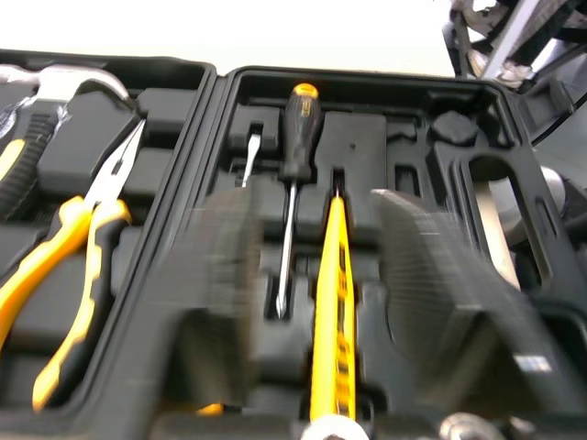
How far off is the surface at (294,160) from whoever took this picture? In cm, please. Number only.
20.0
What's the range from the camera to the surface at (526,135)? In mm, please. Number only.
208
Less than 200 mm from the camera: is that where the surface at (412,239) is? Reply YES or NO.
YES
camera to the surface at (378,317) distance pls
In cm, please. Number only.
15.6
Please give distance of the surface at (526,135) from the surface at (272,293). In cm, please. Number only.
17.3
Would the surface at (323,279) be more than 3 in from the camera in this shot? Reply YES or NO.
YES
